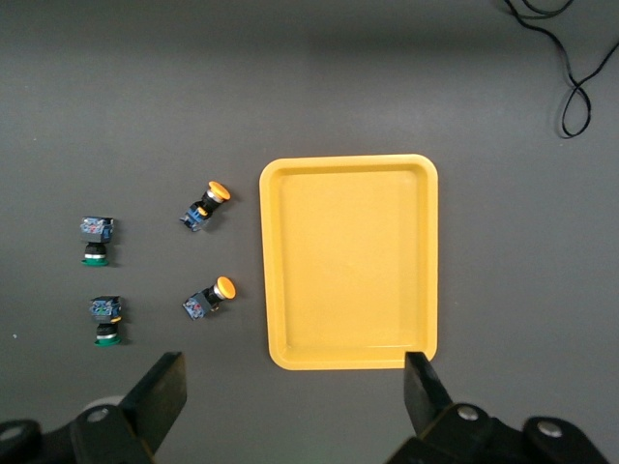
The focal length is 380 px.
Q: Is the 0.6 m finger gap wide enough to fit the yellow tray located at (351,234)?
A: yes
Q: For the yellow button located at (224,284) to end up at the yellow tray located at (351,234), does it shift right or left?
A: right
